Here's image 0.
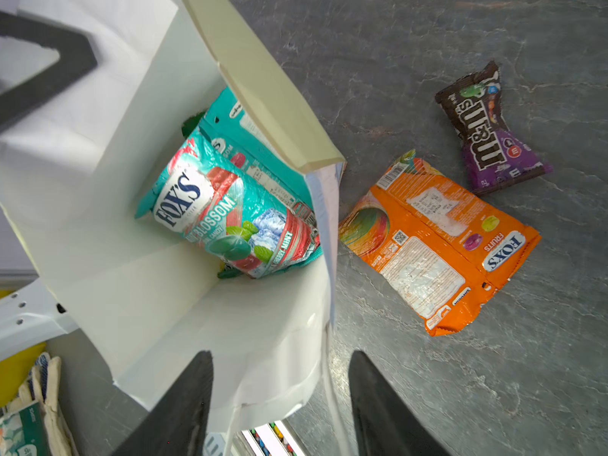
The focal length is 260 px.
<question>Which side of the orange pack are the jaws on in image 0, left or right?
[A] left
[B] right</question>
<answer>A</answer>
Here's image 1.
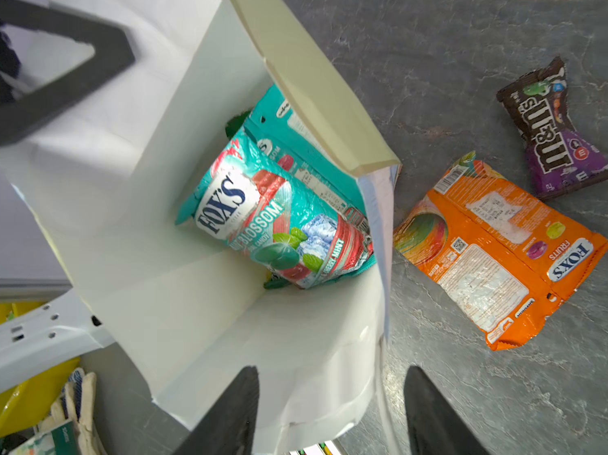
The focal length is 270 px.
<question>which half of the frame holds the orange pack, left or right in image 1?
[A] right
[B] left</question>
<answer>A</answer>
